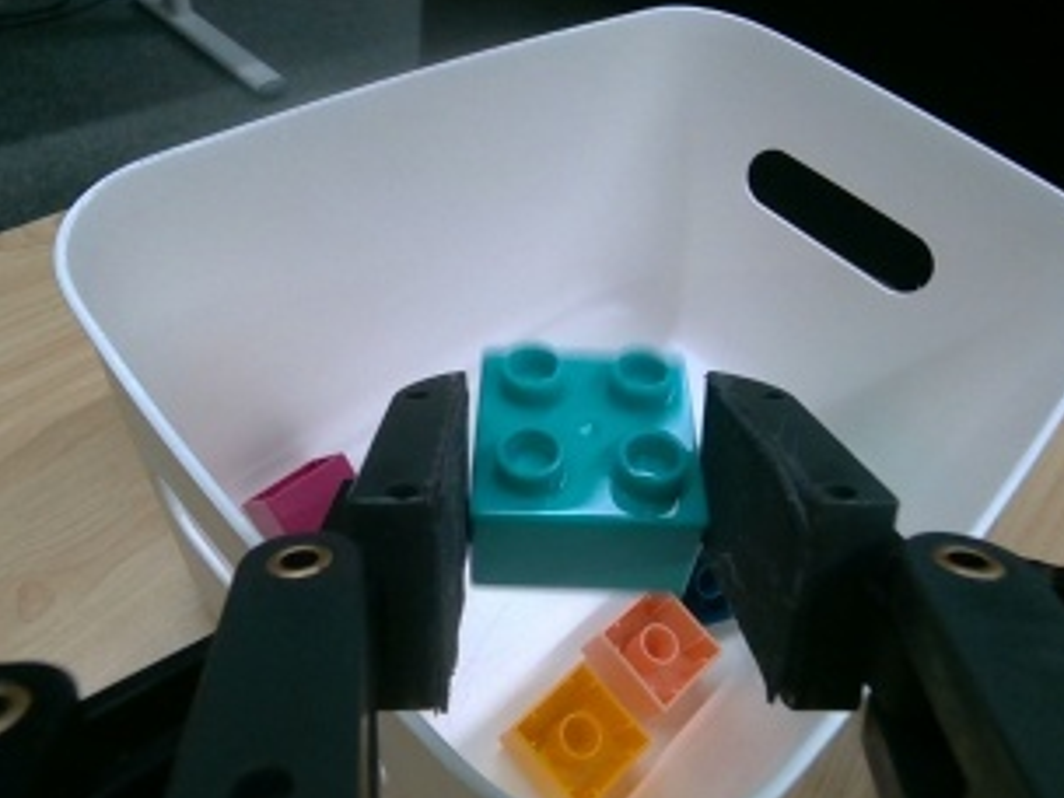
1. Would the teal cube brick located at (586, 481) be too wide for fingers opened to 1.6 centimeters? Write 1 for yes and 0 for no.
1
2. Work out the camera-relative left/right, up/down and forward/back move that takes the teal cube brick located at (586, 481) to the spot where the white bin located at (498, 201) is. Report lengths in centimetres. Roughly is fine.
Left: 1 centimeter, up: 8 centimeters, forward: 19 centimeters
